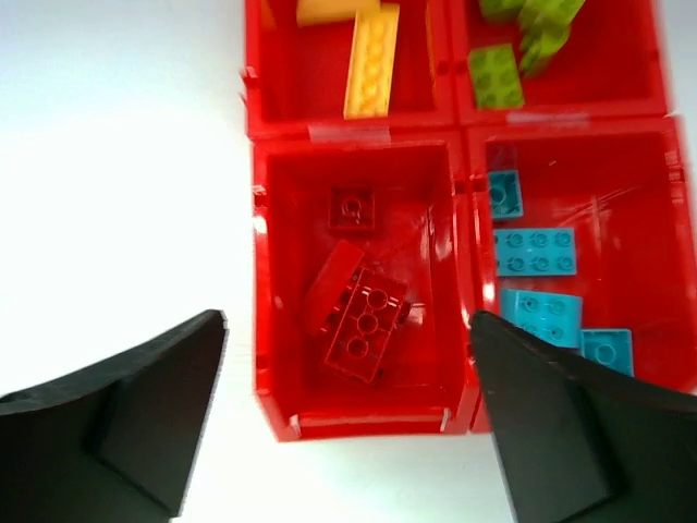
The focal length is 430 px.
1. Which one's nearer, the point at (77, 62) or the point at (438, 203)? Return JSON.
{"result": "point at (438, 203)"}
2. Taking 12 cm as the threshold, is the point at (331, 454) beyond it from the camera? Return JSON.
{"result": true}
3. Work out how far the point at (359, 282) is from the camera's viewpoint. (Unit: centimeters) Return JSON.
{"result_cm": 27.2}
4. What is the depth value of the point at (329, 77), in centimeters? Return JSON.
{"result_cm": 32.6}
